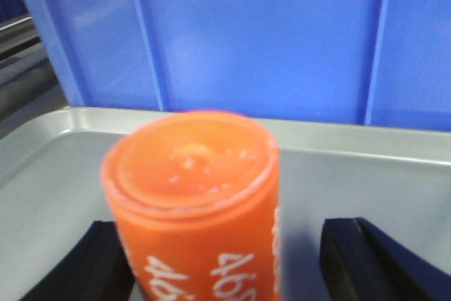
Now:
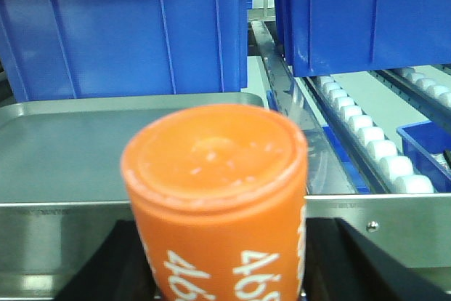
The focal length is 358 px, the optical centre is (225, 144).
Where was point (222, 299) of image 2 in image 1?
moved
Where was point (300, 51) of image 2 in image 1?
out of view
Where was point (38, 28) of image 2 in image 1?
out of view
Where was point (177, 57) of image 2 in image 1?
[400, 37]
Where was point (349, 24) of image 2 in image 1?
out of view
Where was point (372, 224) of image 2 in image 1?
out of view
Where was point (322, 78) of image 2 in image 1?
out of view
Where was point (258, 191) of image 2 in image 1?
moved
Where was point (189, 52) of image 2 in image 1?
[436, 28]
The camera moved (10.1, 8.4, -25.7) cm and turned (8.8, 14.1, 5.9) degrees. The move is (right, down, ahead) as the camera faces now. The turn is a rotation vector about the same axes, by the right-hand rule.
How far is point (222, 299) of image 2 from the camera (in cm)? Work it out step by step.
In image 1: it moved, so can't triangulate
Depth by eye ~ 8.1 cm
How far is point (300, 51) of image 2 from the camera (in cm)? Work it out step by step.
In image 1: out of view, so can't triangulate
Depth by eye ~ 59.1 cm
